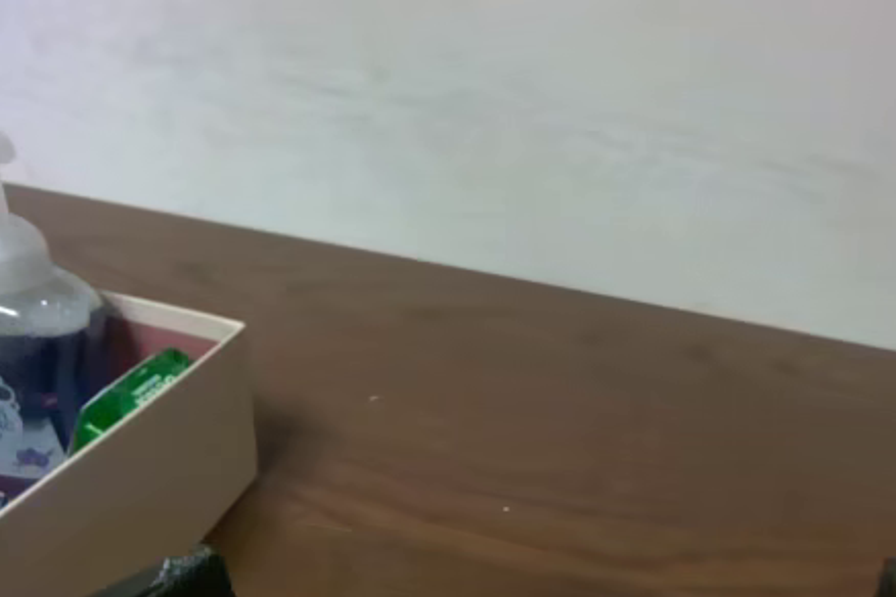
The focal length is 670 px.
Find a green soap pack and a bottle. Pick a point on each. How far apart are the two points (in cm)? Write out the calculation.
Green soap pack: pixel (154, 375), depth: about 26.6 cm
Bottle: pixel (1, 317), depth: about 26.4 cm
Difference in the image plane: about 6.5 cm
Depth difference = 26.6 - 26.4 = 0.2 cm
Total distance = sqrt(difference in the image plane^2 + depth difference^2) = sqrt(6.5^2 + 0.2^2) = 6.5 cm
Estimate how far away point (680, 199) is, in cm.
56.2
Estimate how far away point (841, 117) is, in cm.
51.2
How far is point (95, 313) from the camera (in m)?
0.286
